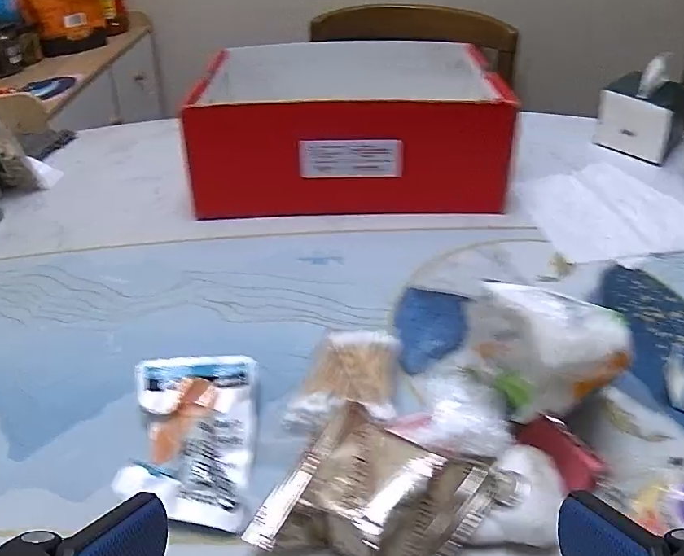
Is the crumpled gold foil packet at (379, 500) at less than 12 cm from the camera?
no

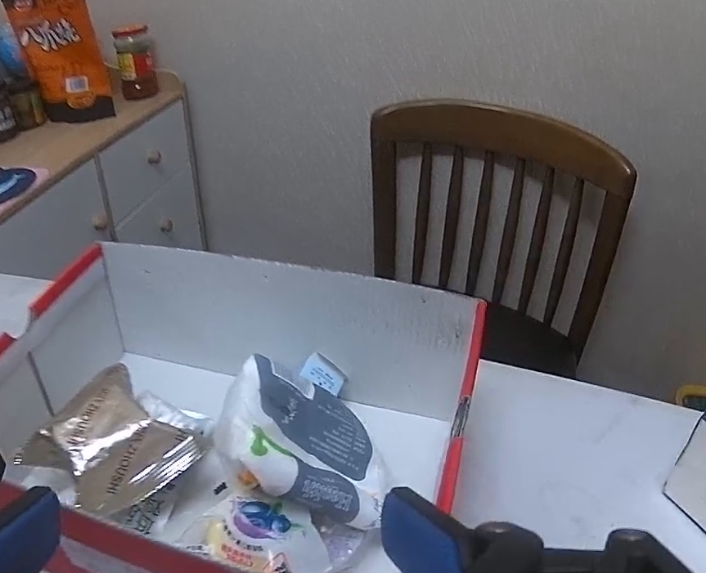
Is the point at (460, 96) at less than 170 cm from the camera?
yes

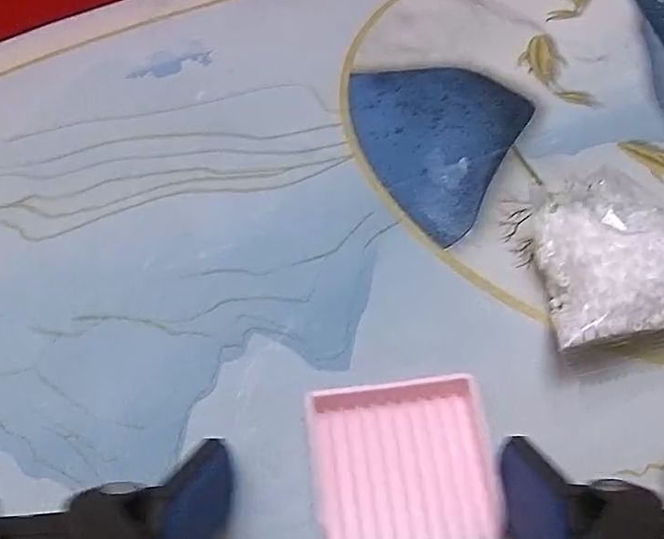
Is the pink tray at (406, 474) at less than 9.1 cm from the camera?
no

